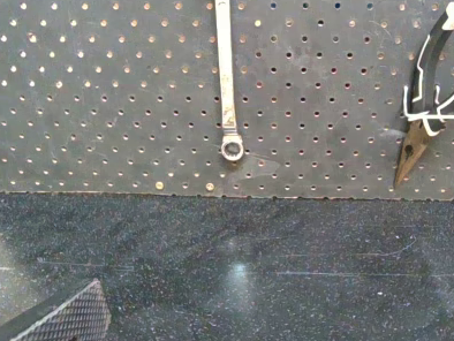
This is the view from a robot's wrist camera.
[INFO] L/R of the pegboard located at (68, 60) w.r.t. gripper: Left
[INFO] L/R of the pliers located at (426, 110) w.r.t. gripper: Right
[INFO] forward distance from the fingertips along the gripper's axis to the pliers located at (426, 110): 25.5 cm
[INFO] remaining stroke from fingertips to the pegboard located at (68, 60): 25.2 cm
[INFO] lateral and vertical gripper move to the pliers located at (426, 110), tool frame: 11.7 cm right, 3.1 cm down
